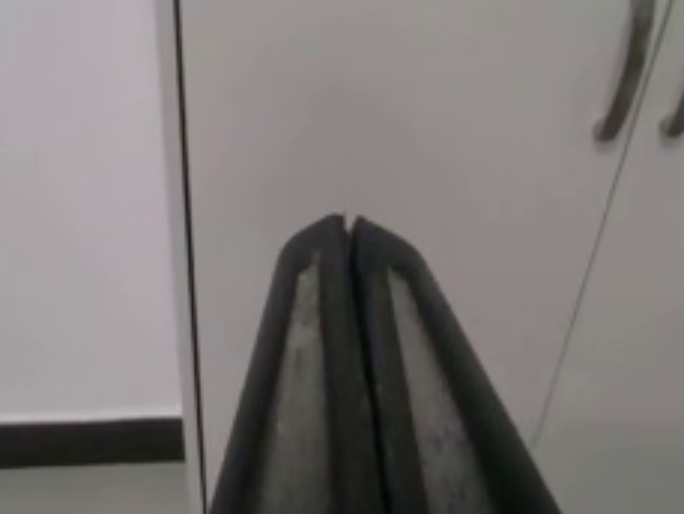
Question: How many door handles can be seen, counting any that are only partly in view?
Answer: Two handles

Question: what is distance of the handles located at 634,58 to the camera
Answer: 51.0 cm

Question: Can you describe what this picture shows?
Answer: A closed gripper with two dark-edged fingers points toward pale cabinet doors with curved handles, beside a white wall with a dark baseboard.

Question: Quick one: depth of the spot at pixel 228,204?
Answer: 53.2 cm

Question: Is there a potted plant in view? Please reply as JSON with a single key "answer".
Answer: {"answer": "no"}

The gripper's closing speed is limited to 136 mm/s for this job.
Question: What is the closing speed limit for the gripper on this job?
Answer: The gripper's closing speed is limited to 136 mm/s.

